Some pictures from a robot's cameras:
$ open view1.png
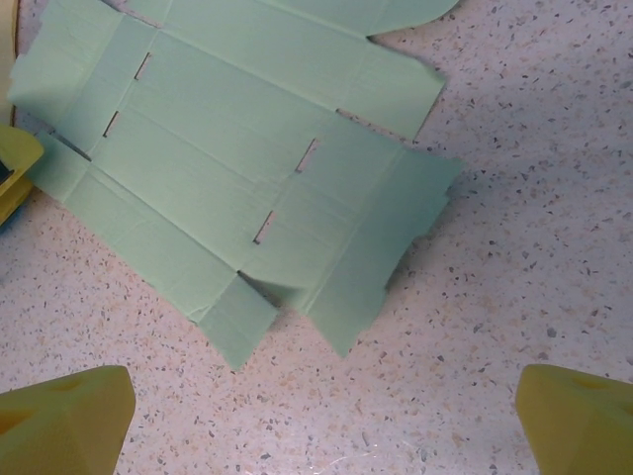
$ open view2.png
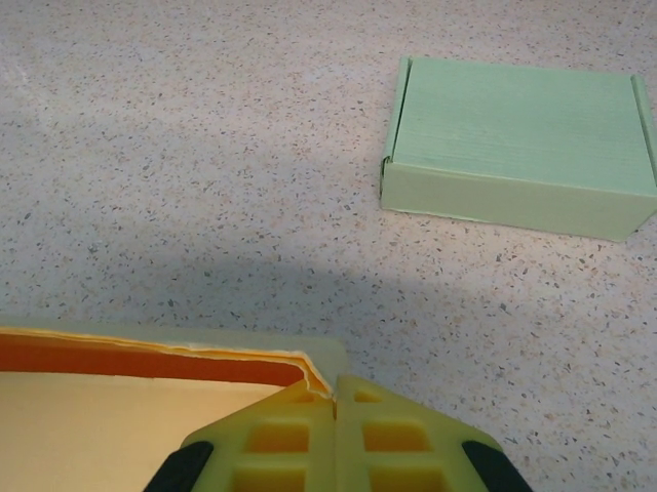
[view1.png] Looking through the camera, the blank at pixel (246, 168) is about 223 millimeters away.
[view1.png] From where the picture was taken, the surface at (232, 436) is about 205 millimeters away.
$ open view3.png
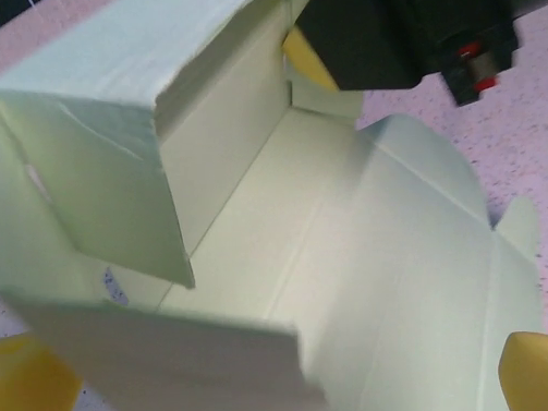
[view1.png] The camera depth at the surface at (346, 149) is 202 millimeters.
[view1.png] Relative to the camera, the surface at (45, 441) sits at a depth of 66 millimeters.
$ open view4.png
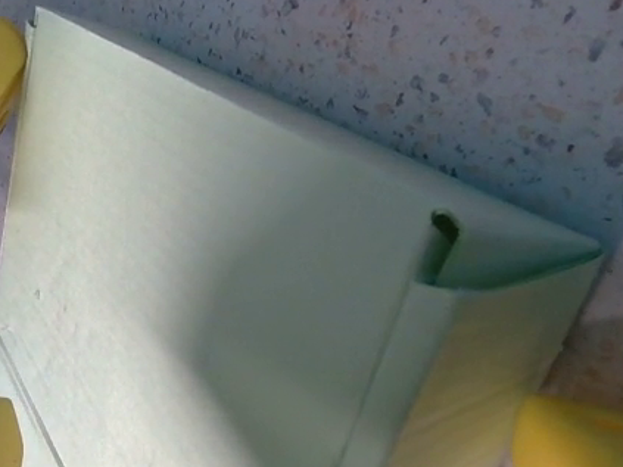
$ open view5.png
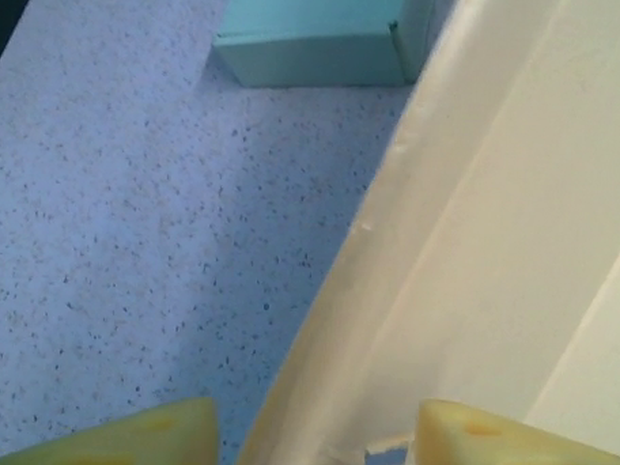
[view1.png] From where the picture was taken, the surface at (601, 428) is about 67 millimeters away.
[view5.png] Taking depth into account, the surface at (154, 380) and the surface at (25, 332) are 101 millimeters apart.
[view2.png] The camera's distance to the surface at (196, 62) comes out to 362 millimeters.
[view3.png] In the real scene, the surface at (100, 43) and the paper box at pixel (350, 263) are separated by 136 millimeters, point to point.
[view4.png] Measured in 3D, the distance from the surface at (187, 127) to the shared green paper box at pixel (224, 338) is 37 millimeters.
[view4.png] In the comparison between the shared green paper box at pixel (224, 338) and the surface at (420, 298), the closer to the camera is the surface at (420, 298).
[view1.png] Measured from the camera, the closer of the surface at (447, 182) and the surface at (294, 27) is the surface at (447, 182).
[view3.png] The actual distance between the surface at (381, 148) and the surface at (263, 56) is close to 81 millimeters.
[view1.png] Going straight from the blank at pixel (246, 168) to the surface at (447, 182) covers 111 millimeters.
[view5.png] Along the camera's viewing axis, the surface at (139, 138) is 340 millimeters out.
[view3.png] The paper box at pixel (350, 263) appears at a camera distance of 186 millimeters.
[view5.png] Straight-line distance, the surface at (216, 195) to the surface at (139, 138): 80 millimeters.
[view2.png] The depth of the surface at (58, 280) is 248 millimeters.
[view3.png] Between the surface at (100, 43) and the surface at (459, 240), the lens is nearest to the surface at (100, 43).
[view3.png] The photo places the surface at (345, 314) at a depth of 174 millimeters.
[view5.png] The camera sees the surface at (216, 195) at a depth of 300 millimeters.
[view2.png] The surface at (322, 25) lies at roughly 382 millimeters from the camera.
